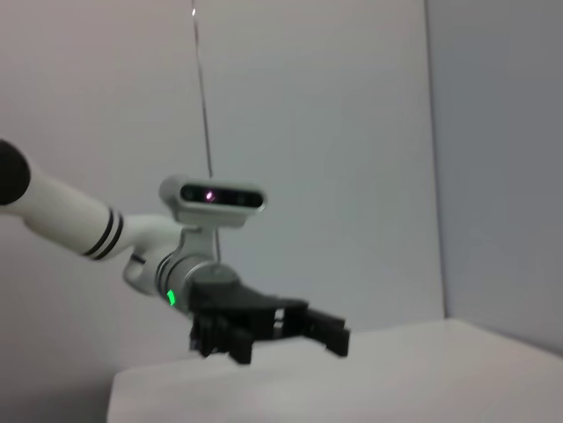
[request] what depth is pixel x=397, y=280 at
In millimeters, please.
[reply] 943 millimetres
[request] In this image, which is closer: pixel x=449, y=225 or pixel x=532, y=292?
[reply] Pixel x=532, y=292
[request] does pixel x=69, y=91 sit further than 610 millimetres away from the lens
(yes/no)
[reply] Yes
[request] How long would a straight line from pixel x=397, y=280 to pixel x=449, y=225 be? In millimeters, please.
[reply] 140 millimetres
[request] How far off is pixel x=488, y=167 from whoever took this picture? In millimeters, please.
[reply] 851 millimetres
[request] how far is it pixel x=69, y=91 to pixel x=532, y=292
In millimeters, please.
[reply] 752 millimetres
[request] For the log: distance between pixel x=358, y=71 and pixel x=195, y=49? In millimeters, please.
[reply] 273 millimetres
